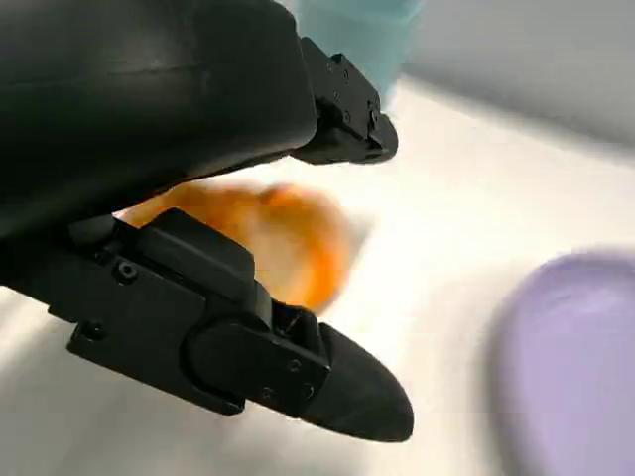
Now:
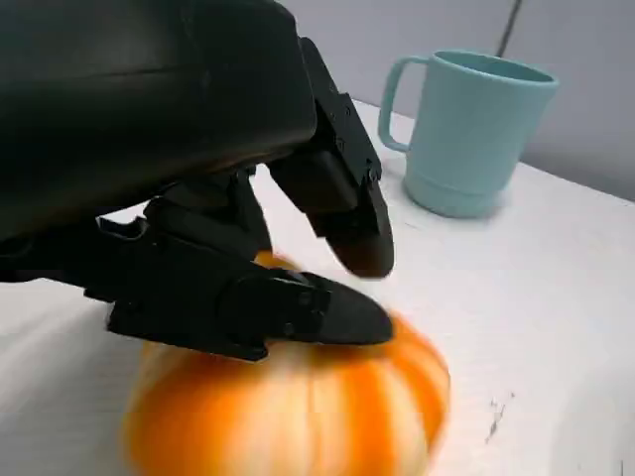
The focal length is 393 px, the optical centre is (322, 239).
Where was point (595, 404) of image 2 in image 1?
[422, 306]
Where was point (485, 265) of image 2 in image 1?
[351, 200]
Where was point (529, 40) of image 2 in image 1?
out of view
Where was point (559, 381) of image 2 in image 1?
[398, 293]
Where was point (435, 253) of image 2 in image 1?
[307, 192]
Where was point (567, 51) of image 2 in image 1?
out of view
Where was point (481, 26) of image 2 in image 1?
out of view
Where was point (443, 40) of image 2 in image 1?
out of view
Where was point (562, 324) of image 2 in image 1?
[407, 247]
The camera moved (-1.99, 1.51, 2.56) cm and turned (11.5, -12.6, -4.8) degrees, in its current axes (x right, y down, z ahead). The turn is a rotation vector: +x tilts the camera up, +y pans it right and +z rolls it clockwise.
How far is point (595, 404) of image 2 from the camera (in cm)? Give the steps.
Match in image 1: (422, 306)
Lens distortion: small
With the camera's turn undone = (422, 306) rotated by (-11.5, 12.6, 4.8) degrees = (520, 415)
Disparity in x = 520 - 595 = -75 px
Pixels from centre = 520 - 322 = 198 px
Depth = (focal length * move right - pixels from centre * move ahead) / disparity = (393 * (-1.99) - 198 * 2.56) / (-75) = (-782.07 - 506.88) / (-75) = -1288.95 / (-75) = 17.2 cm
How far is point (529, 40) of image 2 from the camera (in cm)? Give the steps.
Match in image 1: out of view, so can't triangulate
Depth by eye: about 37.4 cm
